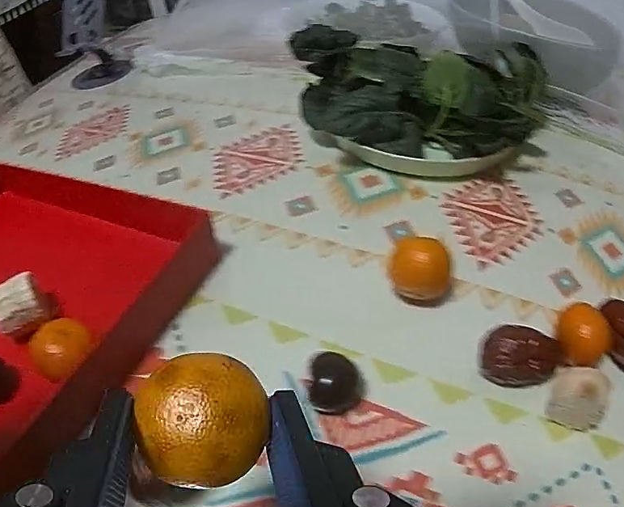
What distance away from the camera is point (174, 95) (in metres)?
0.486

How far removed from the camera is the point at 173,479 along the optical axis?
0.339 ft

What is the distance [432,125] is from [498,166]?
2.50 inches

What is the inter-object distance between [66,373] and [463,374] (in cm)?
19.4

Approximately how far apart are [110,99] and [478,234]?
1.329 feet

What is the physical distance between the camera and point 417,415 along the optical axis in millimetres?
226

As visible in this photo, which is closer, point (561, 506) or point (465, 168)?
point (561, 506)

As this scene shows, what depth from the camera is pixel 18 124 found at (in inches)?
18.93

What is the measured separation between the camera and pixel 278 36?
1.654ft

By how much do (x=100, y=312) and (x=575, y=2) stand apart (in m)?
0.522

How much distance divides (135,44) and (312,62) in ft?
1.172

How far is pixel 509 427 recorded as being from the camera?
0.219 m

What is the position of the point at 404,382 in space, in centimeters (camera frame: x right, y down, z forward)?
(4.8, 6.3, 24.0)

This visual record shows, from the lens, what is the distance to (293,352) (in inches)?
10.07

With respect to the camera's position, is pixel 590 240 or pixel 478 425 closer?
pixel 478 425

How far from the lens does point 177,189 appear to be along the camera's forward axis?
0.364 metres

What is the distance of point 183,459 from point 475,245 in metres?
0.252

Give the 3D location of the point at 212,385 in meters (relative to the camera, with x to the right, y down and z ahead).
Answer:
(-0.022, 0.030, 0.107)

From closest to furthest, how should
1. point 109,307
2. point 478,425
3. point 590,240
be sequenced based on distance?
point 478,425 < point 109,307 < point 590,240

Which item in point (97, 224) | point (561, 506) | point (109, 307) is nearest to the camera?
point (561, 506)

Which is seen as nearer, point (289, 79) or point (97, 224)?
point (97, 224)

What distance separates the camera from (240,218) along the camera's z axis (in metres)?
0.335

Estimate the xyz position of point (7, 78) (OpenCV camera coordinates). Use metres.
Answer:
(-0.504, -0.312, 0.697)
